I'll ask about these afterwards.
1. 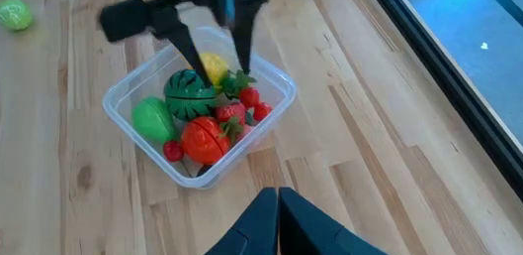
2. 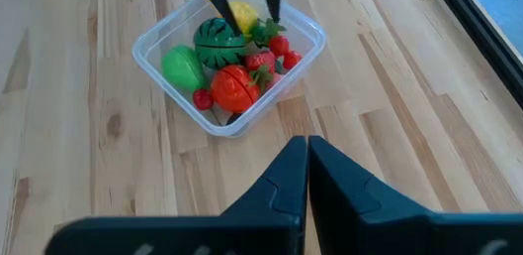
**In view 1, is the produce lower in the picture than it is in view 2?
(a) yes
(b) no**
(a) yes

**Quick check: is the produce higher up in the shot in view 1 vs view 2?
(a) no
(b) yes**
(a) no

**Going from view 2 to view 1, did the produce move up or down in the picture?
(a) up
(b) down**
(b) down

